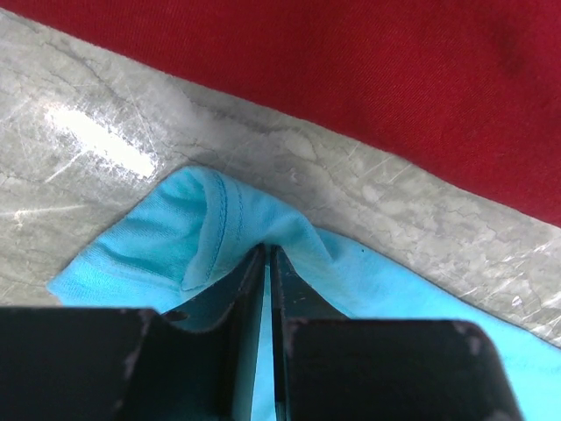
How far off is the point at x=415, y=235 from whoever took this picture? 165 millimeters.
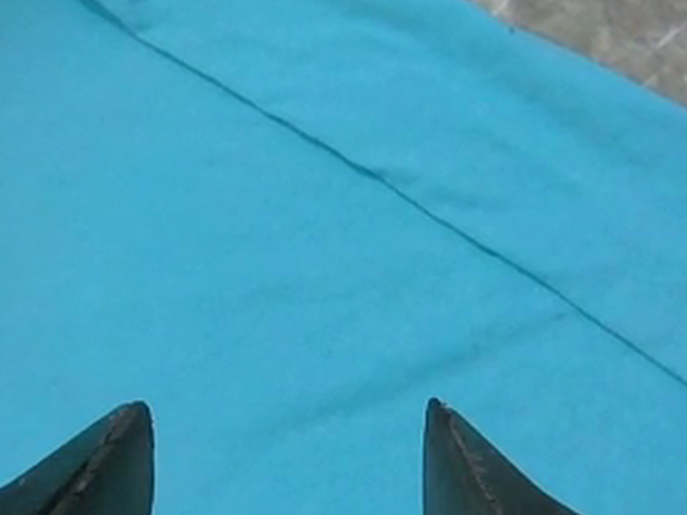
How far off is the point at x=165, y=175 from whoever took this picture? 409 millimeters.
